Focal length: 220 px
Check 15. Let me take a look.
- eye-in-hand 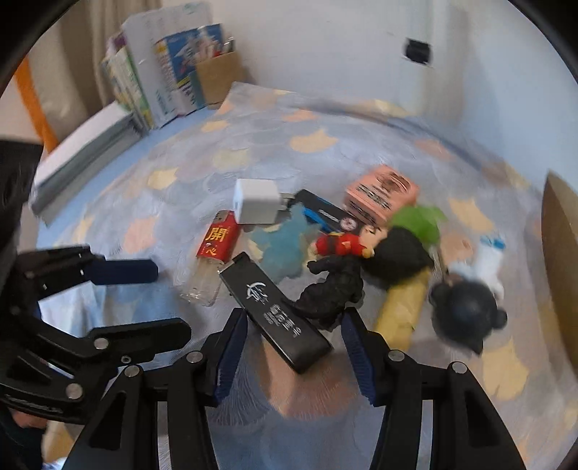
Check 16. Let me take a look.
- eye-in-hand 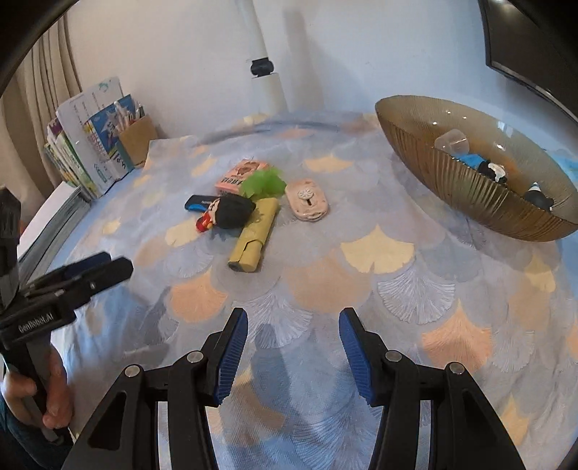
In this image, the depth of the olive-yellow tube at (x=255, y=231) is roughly 178mm.
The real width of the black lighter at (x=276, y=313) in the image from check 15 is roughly 22mm.
